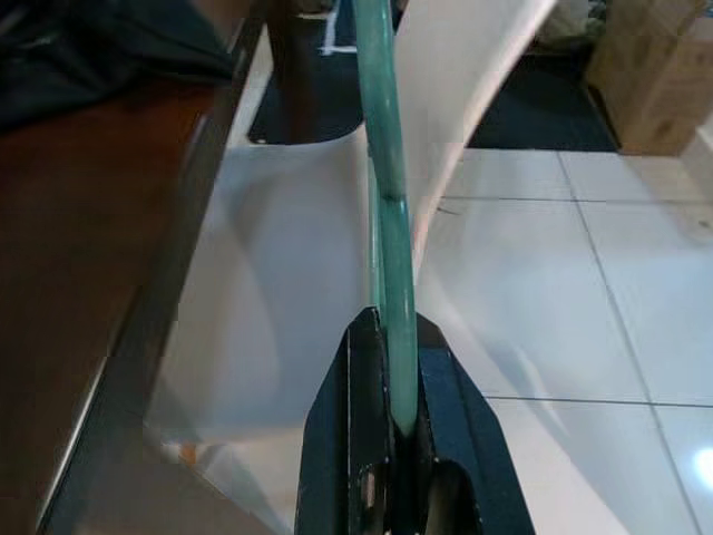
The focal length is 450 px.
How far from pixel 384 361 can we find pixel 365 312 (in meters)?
0.02

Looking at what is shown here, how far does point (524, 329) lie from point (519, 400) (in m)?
0.16

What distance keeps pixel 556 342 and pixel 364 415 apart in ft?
3.17

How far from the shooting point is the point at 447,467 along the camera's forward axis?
0.06 m

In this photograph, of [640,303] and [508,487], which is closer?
[508,487]

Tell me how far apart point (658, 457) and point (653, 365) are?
182mm

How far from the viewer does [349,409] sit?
2.81 inches

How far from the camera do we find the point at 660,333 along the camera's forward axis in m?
0.93

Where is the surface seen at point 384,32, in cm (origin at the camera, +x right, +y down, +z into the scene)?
(0.5, -3.3, 6.5)

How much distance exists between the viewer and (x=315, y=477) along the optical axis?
2.57 inches

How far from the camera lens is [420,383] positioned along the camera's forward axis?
7.5 cm

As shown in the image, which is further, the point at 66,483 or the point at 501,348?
the point at 501,348

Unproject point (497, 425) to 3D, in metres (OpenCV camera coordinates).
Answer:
(0.023, 0.027, 0.072)

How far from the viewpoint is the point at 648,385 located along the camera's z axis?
2.852ft

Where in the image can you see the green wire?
(388, 212)

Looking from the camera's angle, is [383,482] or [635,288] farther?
[635,288]

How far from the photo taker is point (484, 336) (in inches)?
37.20

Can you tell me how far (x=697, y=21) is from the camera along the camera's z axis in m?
1.02
